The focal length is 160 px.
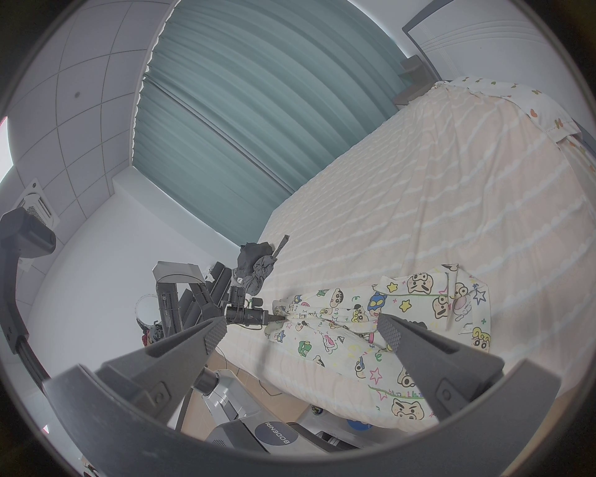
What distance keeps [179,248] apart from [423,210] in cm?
294.2

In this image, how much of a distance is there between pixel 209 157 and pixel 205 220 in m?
1.183

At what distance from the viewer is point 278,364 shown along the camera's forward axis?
1.368 feet

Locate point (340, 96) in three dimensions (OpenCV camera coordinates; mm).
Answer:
(366, -1214, 1067)

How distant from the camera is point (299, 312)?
465 mm

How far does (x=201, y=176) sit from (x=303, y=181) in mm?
1386

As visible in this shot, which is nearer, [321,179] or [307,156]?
[321,179]

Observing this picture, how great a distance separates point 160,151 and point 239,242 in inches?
76.27

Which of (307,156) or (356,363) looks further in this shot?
(307,156)

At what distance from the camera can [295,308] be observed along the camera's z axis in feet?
1.622

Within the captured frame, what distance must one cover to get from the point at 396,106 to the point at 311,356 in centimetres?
181.6

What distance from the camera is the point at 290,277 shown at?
0.687 meters

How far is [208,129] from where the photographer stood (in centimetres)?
143.2

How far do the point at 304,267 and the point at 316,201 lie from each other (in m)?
0.503

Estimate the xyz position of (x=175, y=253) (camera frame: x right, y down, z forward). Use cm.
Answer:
(-195.9, 24.2, 218.8)

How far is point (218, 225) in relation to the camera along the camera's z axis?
254.2 centimetres

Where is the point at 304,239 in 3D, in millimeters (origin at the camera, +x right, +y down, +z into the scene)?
(36, 6, 798)

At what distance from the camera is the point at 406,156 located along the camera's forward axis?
0.517 metres

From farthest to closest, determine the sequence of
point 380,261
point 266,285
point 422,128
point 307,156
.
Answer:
point 307,156 > point 266,285 > point 422,128 > point 380,261

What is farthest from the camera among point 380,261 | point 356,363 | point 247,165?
point 247,165

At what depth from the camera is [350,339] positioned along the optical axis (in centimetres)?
28.3

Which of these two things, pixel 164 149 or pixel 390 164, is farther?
pixel 164 149

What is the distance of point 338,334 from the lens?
314 mm
